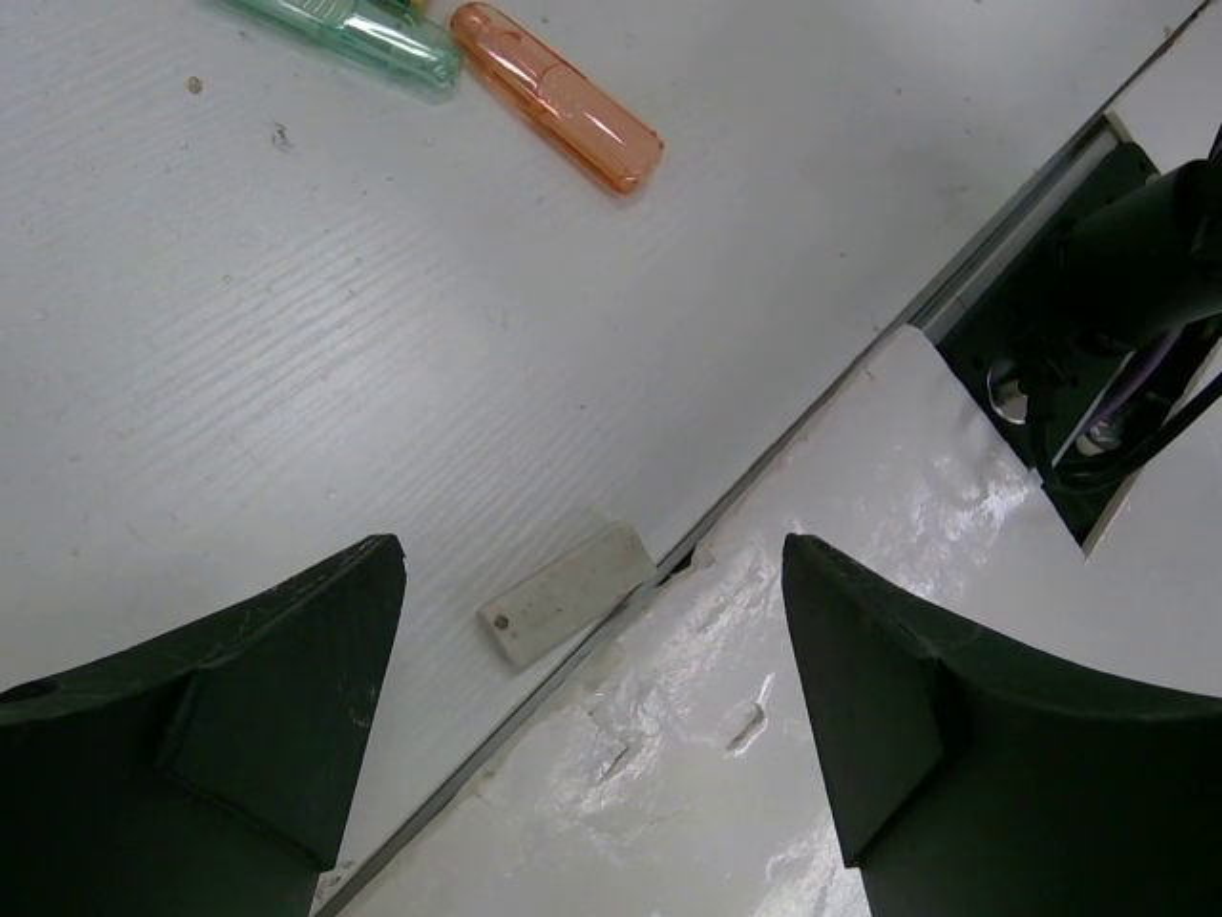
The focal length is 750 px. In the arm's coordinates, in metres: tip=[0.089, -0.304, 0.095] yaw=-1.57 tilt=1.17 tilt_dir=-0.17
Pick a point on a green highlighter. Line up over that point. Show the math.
Green highlighter: pixel (384, 33)
Where the gripper would land: (494, 588)
Offset right in the image ≈ -0.046 m
Offset up in the image ≈ 0.174 m
Image right, in the arm's axes = (cos(yaw), sin(yaw)) = (cos(-1.57), sin(-1.57)) = (0.001, -1.000)
Image up, in the arm's axes = (-sin(yaw), cos(yaw)) = (1.000, 0.001)
Move = offset right * image right + offset up * image up = -0.046 * (0.001, -1.000) + 0.174 * (1.000, 0.001) = (0.174, 0.046) m
Target = tip + move = (0.089, -0.304) + (0.174, 0.046) = (0.263, -0.258) m
Length of the move = sqrt(0.174^2 + 0.046^2) = 0.180 m
Lined up before moving (within 0.02 m)? 0.180 >= 0.02, so no
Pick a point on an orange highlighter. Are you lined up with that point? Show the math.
Orange highlighter: pixel (520, 67)
Where the gripper would land: (494, 588)
Offset right in the image ≈ -0.001 m
Offset up in the image ≈ 0.176 m
Image right, in the arm's axes = (cos(yaw), sin(yaw)) = (cos(-1.57), sin(-1.57)) = (0.001, -1.000)
Image up, in the arm's axes = (-sin(yaw), cos(yaw)) = (1.000, 0.001)
Move = offset right * image right + offset up * image up = -0.001 * (0.001, -1.000) + 0.176 * (1.000, 0.001) = (0.176, 0.001) m
Target = tip + move = (0.089, -0.304) + (0.176, 0.001) = (0.265, -0.303) m
Length of the move = sqrt(0.176^2 + 0.001^2) = 0.176 m
Lined up (within 0.02 m)? 0.176 >= 0.02, so no
